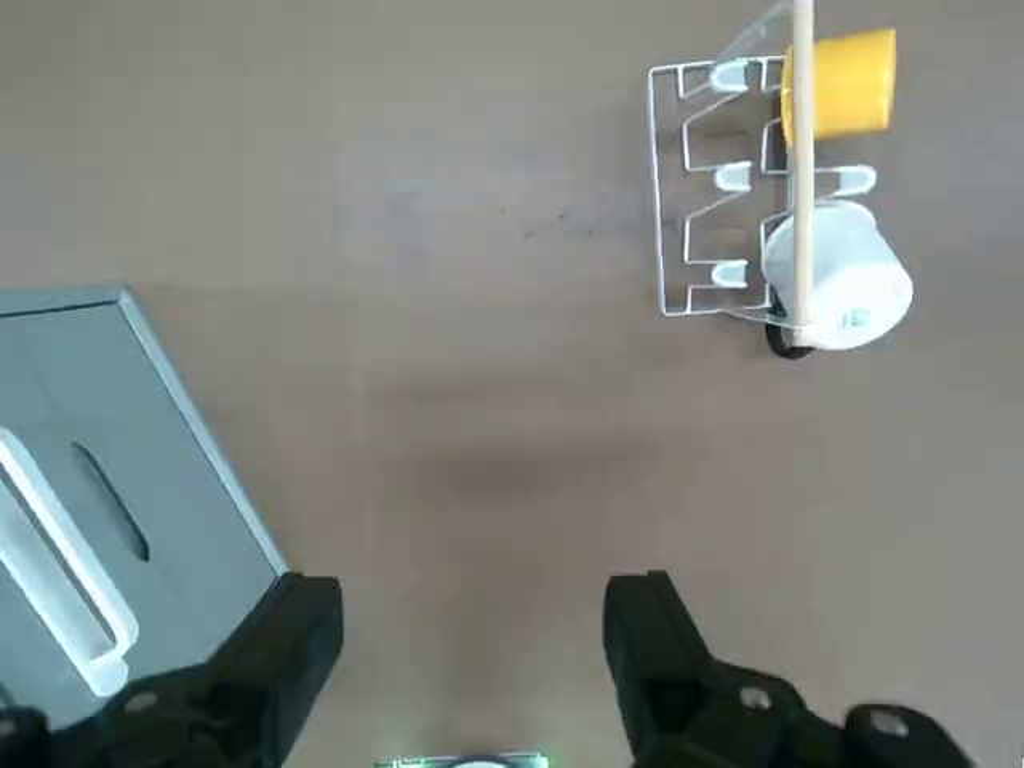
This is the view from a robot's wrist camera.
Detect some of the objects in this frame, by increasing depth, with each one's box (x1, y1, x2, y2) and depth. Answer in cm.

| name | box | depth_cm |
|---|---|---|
| yellow cup | [781, 29, 896, 146] | 43.4 |
| white cup | [763, 202, 914, 350] | 46.2 |
| white wire cup rack | [648, 0, 912, 358] | 59.7 |

